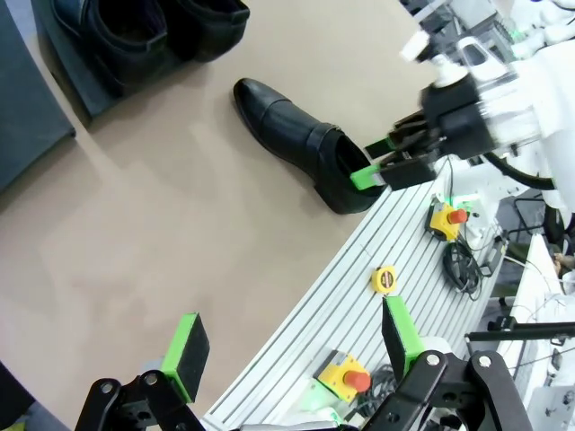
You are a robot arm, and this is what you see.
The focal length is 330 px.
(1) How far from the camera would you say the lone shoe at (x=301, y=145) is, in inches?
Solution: The camera is 17.5 in from the lone shoe at (x=301, y=145).
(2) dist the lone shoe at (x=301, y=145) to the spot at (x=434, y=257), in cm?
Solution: Just about 57.6 cm.
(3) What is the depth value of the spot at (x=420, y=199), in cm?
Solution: Depth: 83.4 cm.
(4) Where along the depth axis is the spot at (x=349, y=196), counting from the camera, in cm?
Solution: The depth is 45.8 cm.
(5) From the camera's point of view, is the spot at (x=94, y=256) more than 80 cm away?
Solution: No
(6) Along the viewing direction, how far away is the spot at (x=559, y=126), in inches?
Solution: I'd say 9.5 in.
